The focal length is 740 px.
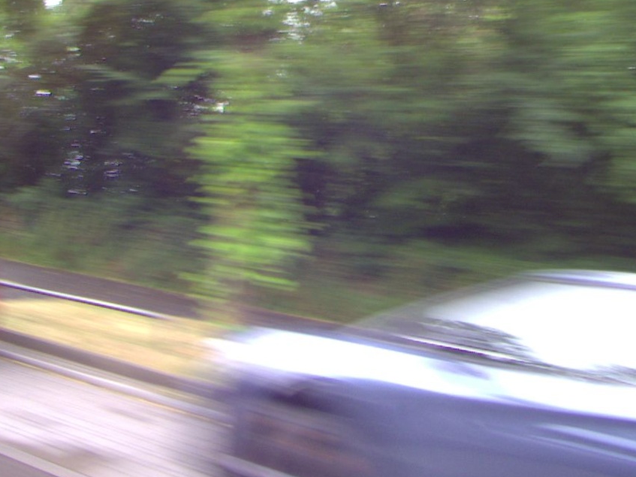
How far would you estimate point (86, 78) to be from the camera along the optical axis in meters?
16.6

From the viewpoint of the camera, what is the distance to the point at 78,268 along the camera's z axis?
1552cm

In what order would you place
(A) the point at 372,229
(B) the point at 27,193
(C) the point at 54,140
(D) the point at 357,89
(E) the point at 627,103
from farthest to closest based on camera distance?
(C) the point at 54,140 > (B) the point at 27,193 > (A) the point at 372,229 > (D) the point at 357,89 > (E) the point at 627,103

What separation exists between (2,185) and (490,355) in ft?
60.1

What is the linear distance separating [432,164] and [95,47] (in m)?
10.8

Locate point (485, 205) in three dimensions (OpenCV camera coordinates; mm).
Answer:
(2964, -571, 13407)

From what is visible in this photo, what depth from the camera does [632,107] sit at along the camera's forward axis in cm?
1063

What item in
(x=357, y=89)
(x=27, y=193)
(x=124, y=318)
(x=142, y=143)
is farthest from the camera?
(x=27, y=193)

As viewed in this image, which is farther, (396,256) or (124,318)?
(396,256)

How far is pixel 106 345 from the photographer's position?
762 centimetres

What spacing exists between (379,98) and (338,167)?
207 centimetres

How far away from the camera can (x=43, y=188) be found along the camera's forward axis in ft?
57.4

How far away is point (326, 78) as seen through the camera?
12.4m

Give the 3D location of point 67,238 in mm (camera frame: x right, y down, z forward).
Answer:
(-5634, -8, 16357)

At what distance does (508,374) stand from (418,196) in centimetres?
978

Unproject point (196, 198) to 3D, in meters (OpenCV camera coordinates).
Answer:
(-2.78, -0.86, 16.74)

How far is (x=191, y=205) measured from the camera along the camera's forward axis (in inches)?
658

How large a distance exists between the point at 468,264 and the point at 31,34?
10.7 meters

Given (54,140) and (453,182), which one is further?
(54,140)

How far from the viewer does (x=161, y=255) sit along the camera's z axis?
14942 millimetres

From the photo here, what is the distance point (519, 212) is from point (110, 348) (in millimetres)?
9351

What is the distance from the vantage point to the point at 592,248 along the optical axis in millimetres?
12488

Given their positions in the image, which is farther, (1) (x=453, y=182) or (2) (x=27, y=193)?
(2) (x=27, y=193)
